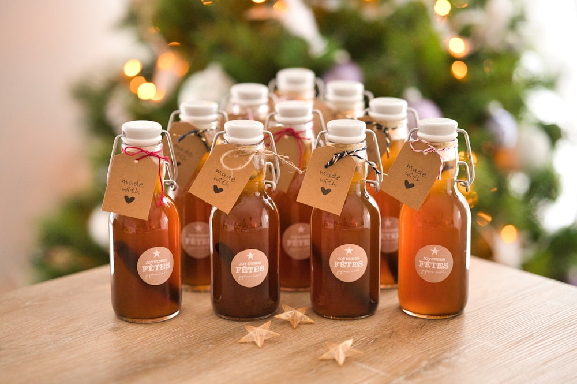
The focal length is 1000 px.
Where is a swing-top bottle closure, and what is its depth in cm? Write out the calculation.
Location: (448, 137)
Endpoints: (425, 118), (474, 179)
Size in the image = sqrt((474 - 425)**2 + (179 - 118)**2) = 78 px
Physical size ~ 5.8 cm
Distance = focal length * physical size / size in the image = 1000 * 5.8 / 78 = 74.4 cm
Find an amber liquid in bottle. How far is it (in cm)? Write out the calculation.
Location: (238, 245)
Endpoints: (240, 319), (261, 144)
Size in the image = sqrt((261 - 240)**2 + (319 - 144)**2) = 176 px
Physical size ~ 13.2 cm
Distance = focal length * physical size / size in the image = 1000 * 13.2 / 176 = 75.0 cm
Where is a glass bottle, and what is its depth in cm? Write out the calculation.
Location: (145, 243)
Endpoints: (145, 122), (145, 321)
Size in the image = 321 - 122 = 199 px
Physical size ~ 14.8 cm
Distance = focal length * physical size / size in the image = 1000 * 14.8 / 199 = 74.4 cm
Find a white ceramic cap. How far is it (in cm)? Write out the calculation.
Location: (243, 131)
Endpoints: (224, 131), (262, 132)
Size in the image = sqrt((262 - 224)**2 + (132 - 131)**2) = 38 px
Physical size ~ 2.8 cm
Distance = focal length * physical size / size in the image = 1000 * 2.8 / 38 = 73.7 cm
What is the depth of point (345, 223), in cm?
74.3
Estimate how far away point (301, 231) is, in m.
0.81
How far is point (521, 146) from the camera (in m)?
1.09
